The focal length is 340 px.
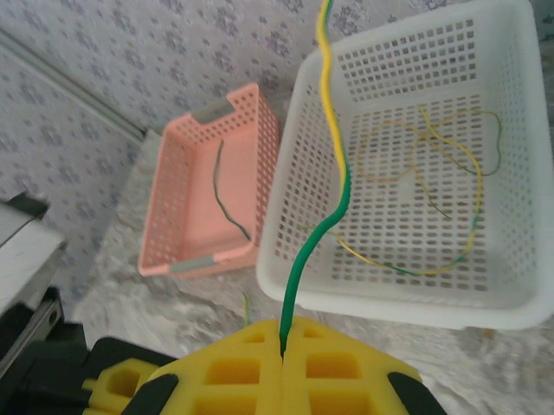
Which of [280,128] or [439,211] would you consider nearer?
[439,211]

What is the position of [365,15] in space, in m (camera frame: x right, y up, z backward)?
(0.121, 0.265, -0.462)

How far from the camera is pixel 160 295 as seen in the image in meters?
0.577

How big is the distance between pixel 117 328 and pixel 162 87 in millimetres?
481

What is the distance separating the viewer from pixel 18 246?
0.243 feet

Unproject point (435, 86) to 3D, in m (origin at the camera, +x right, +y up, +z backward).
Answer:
(0.213, 0.165, -0.454)

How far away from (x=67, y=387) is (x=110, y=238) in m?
0.682

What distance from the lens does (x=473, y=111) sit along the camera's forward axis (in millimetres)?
423

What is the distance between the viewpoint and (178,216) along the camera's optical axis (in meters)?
0.598

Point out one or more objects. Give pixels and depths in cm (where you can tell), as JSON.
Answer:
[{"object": "white basket", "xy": [294, 217], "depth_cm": 41.3}, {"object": "dark cable", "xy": [217, 197]}, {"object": "pink basket", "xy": [165, 199], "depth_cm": 58.2}]

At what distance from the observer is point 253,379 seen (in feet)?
0.236

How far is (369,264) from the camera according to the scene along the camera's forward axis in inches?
16.21

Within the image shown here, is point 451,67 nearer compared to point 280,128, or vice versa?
point 451,67

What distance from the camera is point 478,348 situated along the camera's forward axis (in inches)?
12.92

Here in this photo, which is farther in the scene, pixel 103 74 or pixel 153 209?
pixel 103 74

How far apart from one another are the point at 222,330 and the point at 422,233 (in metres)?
0.305

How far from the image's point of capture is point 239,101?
0.575 m

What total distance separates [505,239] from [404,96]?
24.3 centimetres
